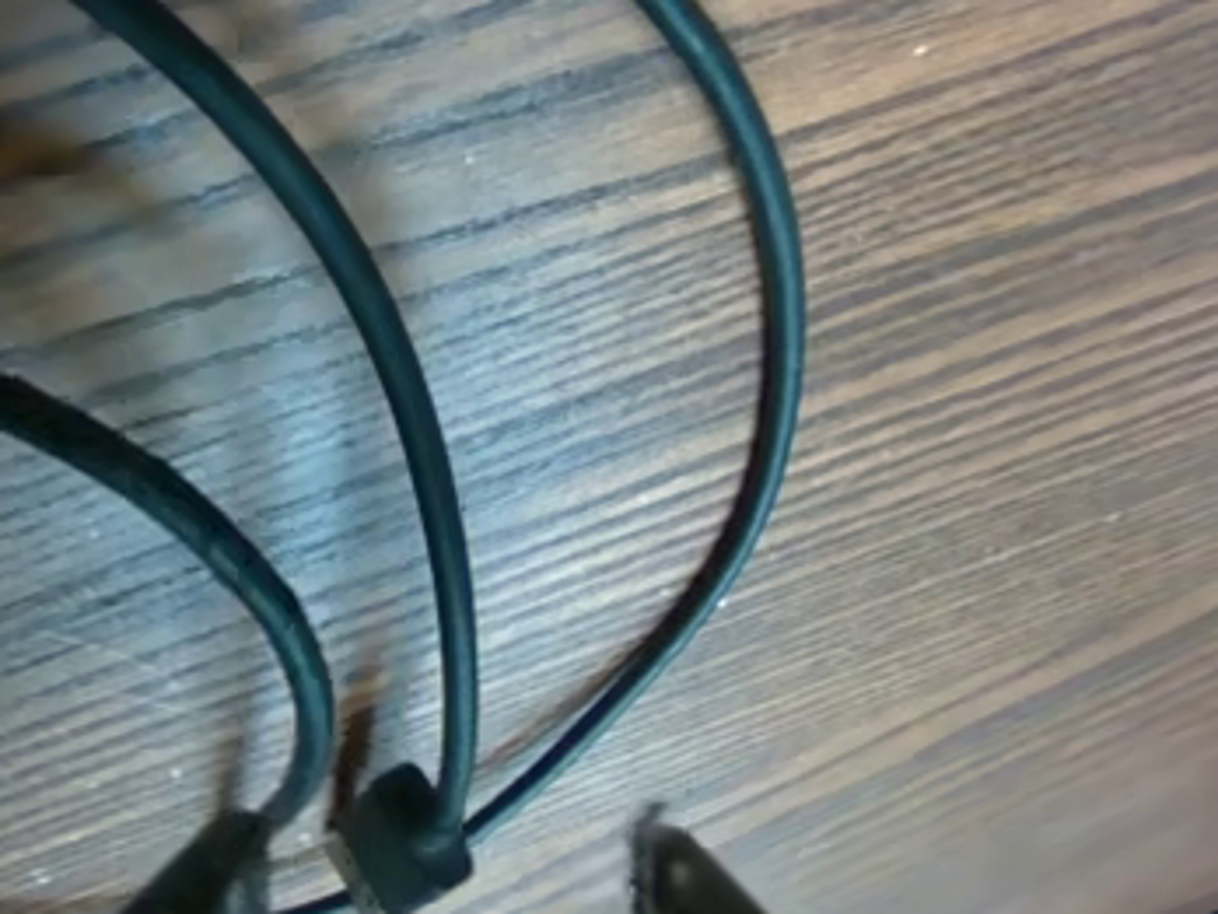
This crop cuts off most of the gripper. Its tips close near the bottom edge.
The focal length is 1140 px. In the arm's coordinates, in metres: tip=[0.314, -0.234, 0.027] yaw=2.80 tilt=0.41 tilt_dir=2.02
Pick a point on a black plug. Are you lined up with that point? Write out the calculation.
Black plug: at (397, 849)
Spot straight below the gripper: (359, 571)
Error right in the image ≈ 0.000 m
Error up in the image ≈ -0.037 m
Image right, in the arm's axes = (cos(yaw), sin(yaw)) = (cos(2.80), sin(2.80)) = (-0.942, 0.335)
Image up, in the arm's axes = (-sin(yaw), cos(yaw)) = (-0.335, -0.942)
Move = error right × image right + error up × image up = 0.000 × (-0.942, 0.335) + (-0.037) × (-0.335, -0.942) = (0.012, 0.035) m
New position = tip + move = (0.314, -0.234) + (0.012, 0.035) = (0.326, -0.199) m
Distance to move = √(0.012² + 0.035²) = 0.037 m
Lined up (within 0.02 m)? 0.037 ≥ 0.02, so no
